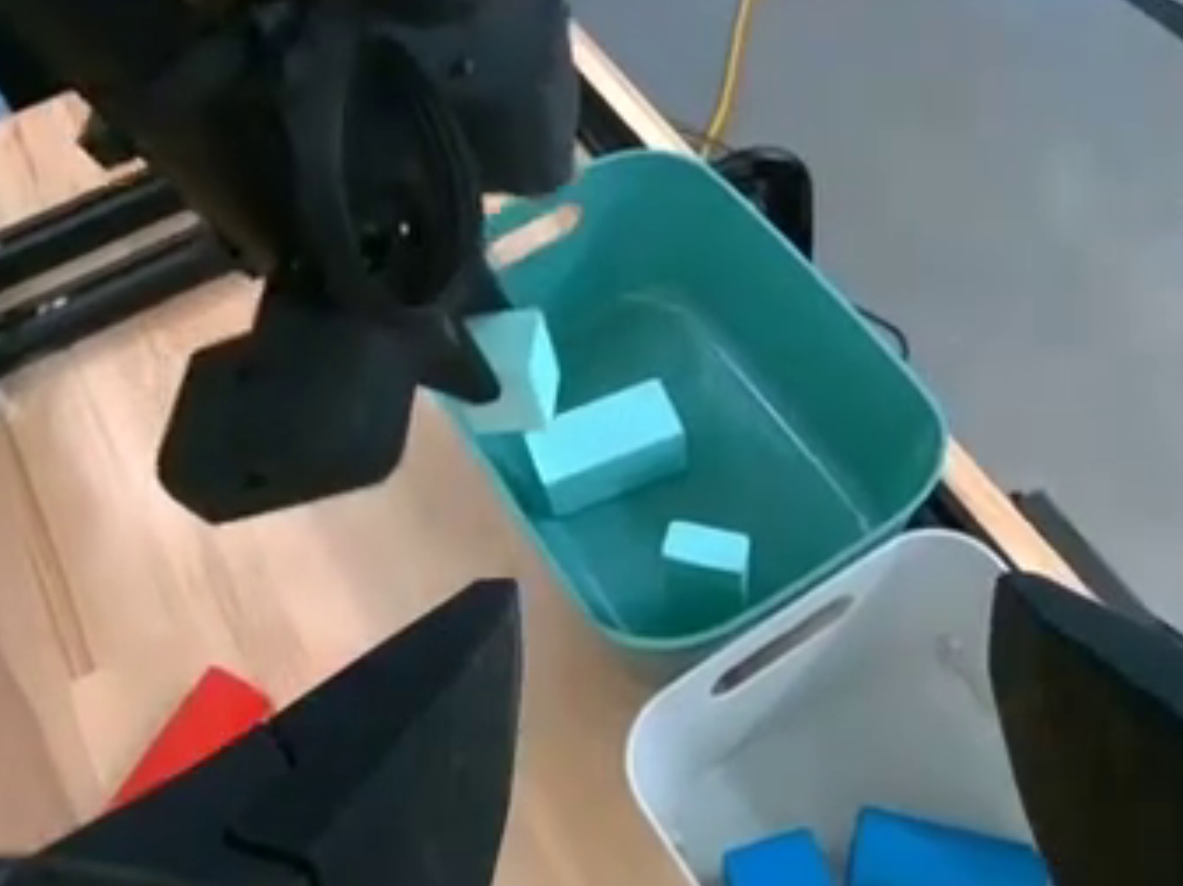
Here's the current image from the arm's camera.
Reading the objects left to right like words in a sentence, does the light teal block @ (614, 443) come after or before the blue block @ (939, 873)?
Before
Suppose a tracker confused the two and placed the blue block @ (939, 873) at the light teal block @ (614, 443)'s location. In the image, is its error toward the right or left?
Left
